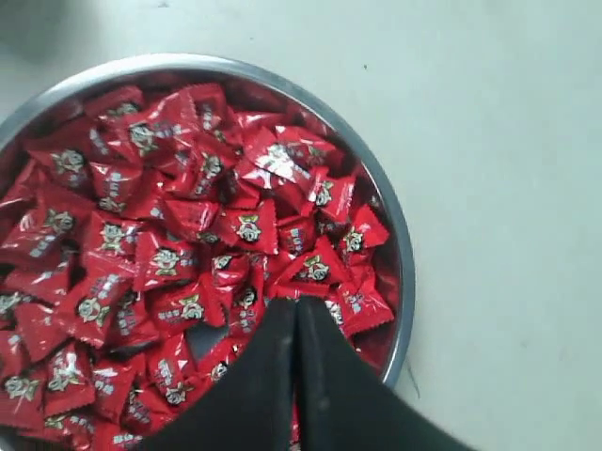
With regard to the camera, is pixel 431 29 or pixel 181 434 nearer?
pixel 181 434

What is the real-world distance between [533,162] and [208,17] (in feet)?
0.726

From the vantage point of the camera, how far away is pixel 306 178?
0.809 feet

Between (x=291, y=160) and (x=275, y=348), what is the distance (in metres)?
0.169

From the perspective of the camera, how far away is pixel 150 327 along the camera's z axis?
0.251 metres

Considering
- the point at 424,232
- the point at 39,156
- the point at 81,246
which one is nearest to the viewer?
the point at 39,156

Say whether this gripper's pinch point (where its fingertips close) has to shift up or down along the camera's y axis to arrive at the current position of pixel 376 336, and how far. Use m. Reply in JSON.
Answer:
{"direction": "down", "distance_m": 0.041}

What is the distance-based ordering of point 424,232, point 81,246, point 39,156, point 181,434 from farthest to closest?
point 424,232, point 81,246, point 39,156, point 181,434

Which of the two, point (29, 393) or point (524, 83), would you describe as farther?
point (524, 83)

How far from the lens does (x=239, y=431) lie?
6.2 centimetres

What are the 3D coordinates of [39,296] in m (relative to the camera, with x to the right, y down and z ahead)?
(-0.133, 0.046, 0.240)

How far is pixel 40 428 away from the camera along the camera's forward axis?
0.751 feet

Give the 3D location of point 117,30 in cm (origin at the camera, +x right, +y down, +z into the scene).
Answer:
(-10.4, -10.0, 26.6)

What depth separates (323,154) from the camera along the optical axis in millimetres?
249

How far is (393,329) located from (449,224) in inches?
3.24

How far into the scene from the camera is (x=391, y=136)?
0.287 m

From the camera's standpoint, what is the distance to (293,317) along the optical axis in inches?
4.00

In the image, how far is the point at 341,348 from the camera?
0.294 feet

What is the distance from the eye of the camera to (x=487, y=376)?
295 millimetres

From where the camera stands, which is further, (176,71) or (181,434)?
(176,71)

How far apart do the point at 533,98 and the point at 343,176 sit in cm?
14.2

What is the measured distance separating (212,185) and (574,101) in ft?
0.790

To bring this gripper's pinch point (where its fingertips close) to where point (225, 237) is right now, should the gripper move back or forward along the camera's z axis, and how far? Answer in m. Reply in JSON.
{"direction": "forward", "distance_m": 0.127}

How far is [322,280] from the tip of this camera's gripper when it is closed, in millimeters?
145

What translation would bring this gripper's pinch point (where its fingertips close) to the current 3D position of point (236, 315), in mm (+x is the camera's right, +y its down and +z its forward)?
(-34, 29, 137)

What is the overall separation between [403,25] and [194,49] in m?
0.129

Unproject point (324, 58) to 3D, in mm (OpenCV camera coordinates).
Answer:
(15, -90, 282)
